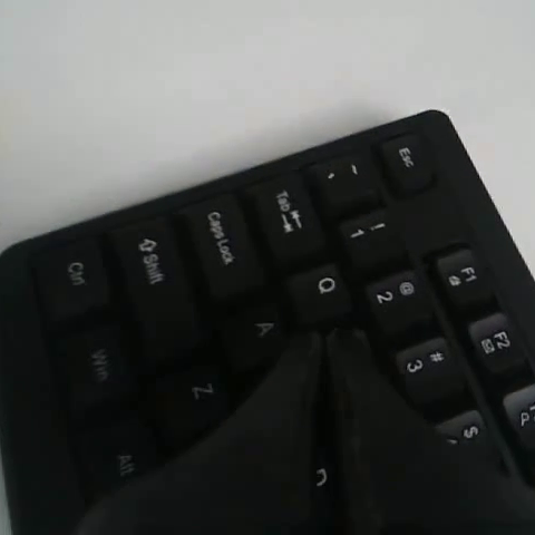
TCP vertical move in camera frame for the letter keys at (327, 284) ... Up
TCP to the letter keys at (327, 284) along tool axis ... 0.031 m
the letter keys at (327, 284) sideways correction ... 0.002 m to the right
